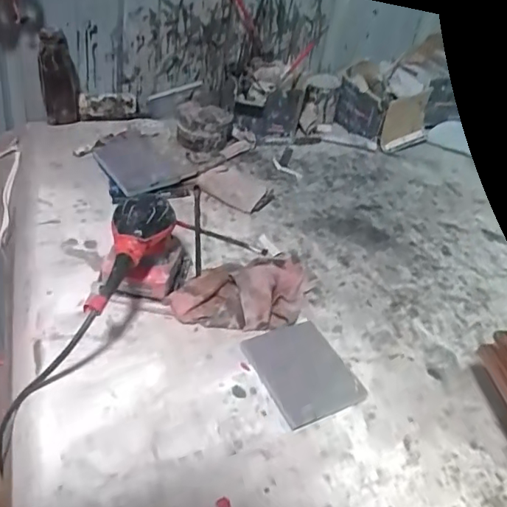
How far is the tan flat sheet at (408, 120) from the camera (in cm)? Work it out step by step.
Opposite edges: (430, 88), (383, 151)
True size ≈ 16.4 cm
Size in the image = sqrt((430 - 383)^2 + (151 - 88)^2) = 79 px
Focal length ≈ 540 px
Distance from the camera = focal length * true size / size in the image = 540 * 16.4 / 79 = 112.1 cm
